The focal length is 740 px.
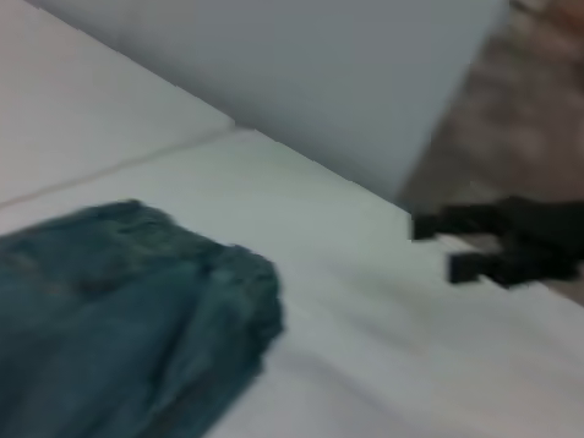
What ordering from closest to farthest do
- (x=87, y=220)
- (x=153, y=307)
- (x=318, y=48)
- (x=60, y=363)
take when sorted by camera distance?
(x=60, y=363) < (x=153, y=307) < (x=87, y=220) < (x=318, y=48)

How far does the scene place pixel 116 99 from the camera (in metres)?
0.754

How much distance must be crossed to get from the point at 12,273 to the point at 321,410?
197mm

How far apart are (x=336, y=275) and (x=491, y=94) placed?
3375 millimetres

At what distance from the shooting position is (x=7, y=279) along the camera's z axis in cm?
41.4

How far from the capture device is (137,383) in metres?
0.387

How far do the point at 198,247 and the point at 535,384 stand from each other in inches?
10.94

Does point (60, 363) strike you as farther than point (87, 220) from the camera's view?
No

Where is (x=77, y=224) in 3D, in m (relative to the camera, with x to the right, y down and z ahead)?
(-0.138, 0.004, 0.478)

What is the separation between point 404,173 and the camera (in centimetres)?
82.5

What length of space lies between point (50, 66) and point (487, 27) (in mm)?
445

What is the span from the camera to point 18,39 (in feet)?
2.611

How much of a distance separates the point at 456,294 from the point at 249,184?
21.1cm

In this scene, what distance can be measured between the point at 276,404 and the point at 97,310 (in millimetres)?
118

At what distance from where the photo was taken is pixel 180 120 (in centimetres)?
77.0

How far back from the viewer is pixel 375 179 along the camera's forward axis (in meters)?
0.838

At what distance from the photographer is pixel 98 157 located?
0.627 metres

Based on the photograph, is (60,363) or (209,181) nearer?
(60,363)

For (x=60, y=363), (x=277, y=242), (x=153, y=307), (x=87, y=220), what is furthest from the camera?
(x=277, y=242)

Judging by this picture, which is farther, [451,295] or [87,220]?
[451,295]

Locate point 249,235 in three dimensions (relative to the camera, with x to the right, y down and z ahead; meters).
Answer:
(-0.035, 0.014, 0.610)

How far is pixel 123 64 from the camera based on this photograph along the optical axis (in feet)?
2.795

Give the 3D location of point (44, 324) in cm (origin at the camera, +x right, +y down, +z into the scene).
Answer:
(-13.2, 5.7, 39.8)
